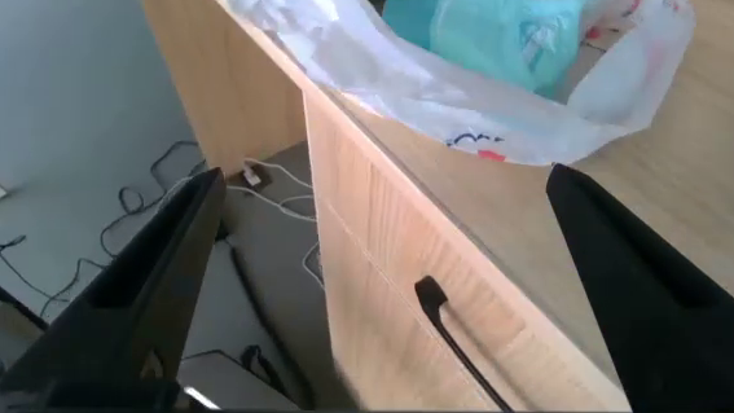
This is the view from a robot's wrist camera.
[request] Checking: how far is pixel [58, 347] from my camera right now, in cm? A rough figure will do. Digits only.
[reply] 7
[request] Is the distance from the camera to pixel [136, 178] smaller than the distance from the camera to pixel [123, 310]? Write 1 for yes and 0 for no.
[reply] 0
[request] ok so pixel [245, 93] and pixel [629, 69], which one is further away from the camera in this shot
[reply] pixel [245, 93]
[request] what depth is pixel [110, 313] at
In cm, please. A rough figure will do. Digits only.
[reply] 7
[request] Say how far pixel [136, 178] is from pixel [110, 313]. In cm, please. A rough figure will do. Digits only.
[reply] 173
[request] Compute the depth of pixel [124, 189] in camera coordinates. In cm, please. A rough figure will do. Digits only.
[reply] 157
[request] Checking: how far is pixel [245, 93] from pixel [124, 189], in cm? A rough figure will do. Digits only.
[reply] 66
